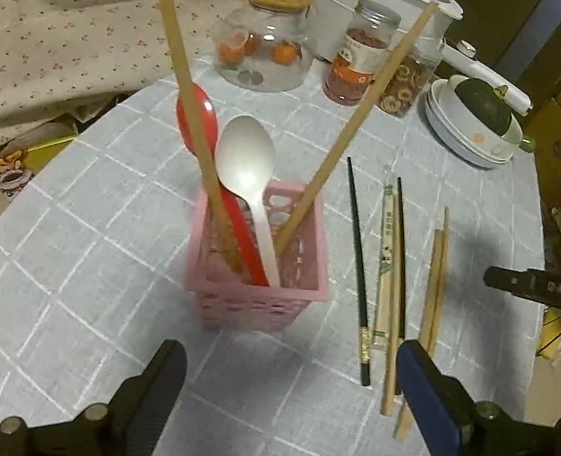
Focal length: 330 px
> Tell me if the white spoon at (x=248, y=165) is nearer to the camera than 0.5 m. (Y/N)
Y.
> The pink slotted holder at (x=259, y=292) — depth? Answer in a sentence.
From where the picture was taken, the pink slotted holder at (x=259, y=292) is about 0.168 m away.
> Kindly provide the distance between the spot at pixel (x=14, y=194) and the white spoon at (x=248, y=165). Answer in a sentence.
The actual distance between the spot at pixel (x=14, y=194) and the white spoon at (x=248, y=165) is close to 0.583 m.
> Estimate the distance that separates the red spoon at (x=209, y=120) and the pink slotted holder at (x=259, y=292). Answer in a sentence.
Measured point to point, the red spoon at (x=209, y=120) and the pink slotted holder at (x=259, y=292) are 0.095 m apart.
